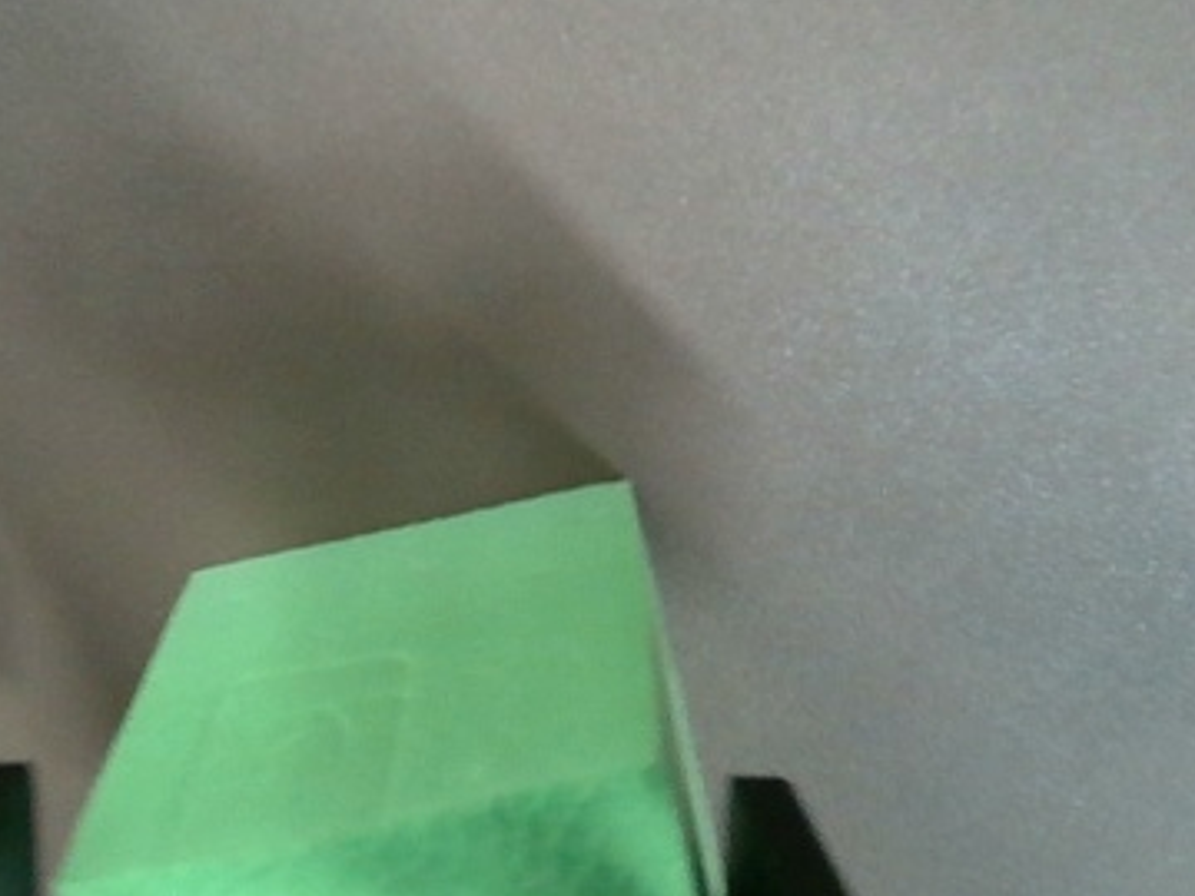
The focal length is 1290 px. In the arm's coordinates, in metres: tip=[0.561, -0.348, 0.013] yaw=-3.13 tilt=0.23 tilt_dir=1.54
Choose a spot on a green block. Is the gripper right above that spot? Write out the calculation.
Green block: at (380, 881)
Spot straight below the gripper: (390, 752)
Gap right in the image ~ 0.004 m
Gap up in the image ~ 0.034 m, ignoring height (the point only appears below the landing spot because of the viewpoint)
Image right, in the arm's axes = (cos(yaw), sin(yaw)) = (cos(-3.13), sin(-3.13)) = (-1.000, -0.012)
Image up, in the arm's axes = (-sin(yaw), cos(yaw)) = (0.012, -1.000)
Move = gap right * image right + gap up * image up = 0.004 * (-1.000, -0.012) + 0.034 * (0.012, -1.000) = (-0.004, -0.034) m
New position = tip + move = (0.561, -0.348) + (-0.004, -0.034) = (0.557, -0.382) m
Length of the move = sqrt((-0.004)**2 + (-0.034)**2) = 0.034 m
Lined up (within 0.02 m)? 0.034 >= 0.02, so no
